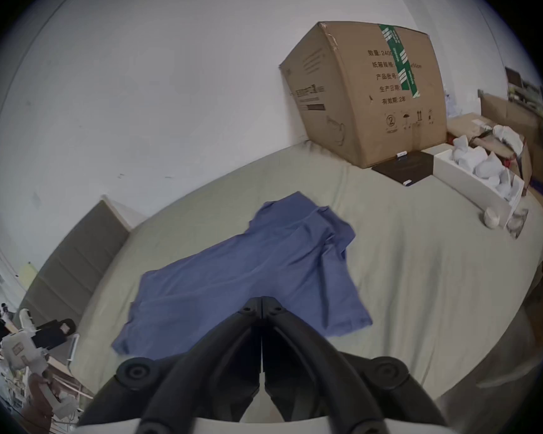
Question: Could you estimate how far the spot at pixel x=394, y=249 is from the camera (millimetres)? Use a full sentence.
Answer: The camera sees the spot at pixel x=394, y=249 at a depth of 292 millimetres.

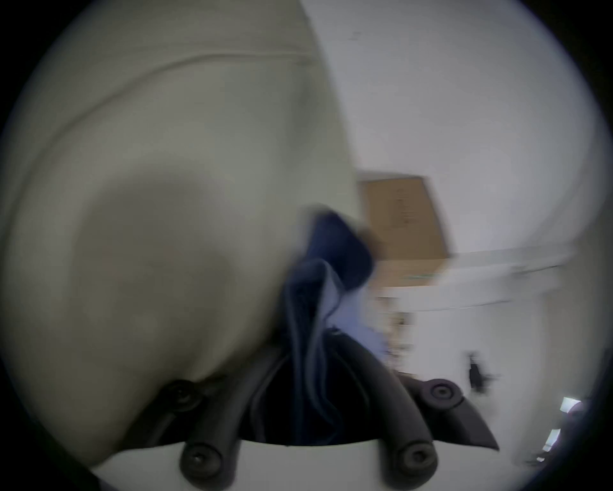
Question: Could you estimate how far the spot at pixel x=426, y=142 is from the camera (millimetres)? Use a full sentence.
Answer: The camera sees the spot at pixel x=426, y=142 at a depth of 802 millimetres.

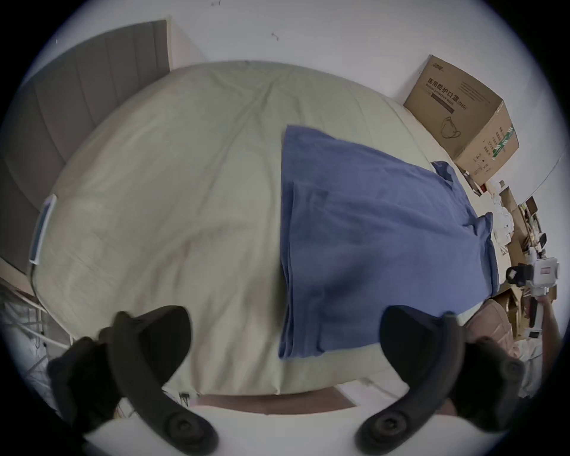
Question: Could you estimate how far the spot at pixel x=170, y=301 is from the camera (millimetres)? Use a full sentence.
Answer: The camera sees the spot at pixel x=170, y=301 at a depth of 160 millimetres.

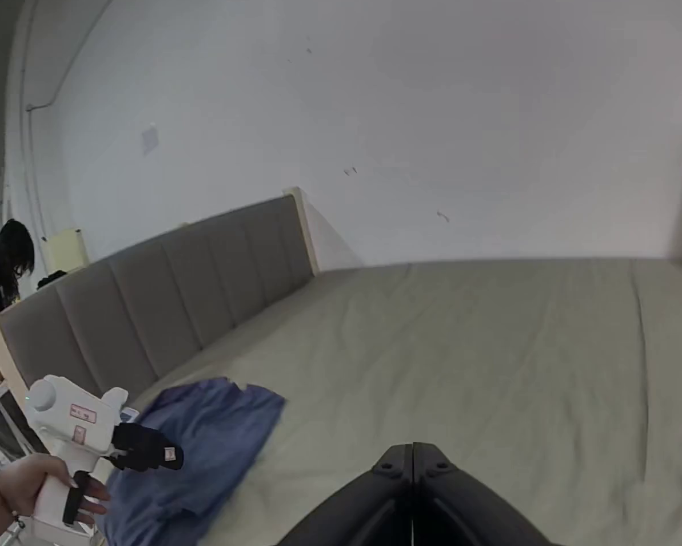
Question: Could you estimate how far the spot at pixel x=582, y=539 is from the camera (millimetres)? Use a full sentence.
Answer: The camera sees the spot at pixel x=582, y=539 at a depth of 162 millimetres.

